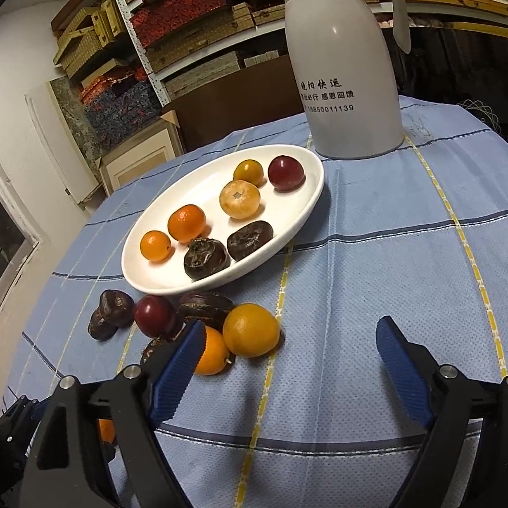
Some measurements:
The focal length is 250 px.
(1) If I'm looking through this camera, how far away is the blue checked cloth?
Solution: 0.201 meters
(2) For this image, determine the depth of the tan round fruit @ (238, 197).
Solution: 0.253 meters
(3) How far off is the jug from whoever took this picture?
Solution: 0.217 meters
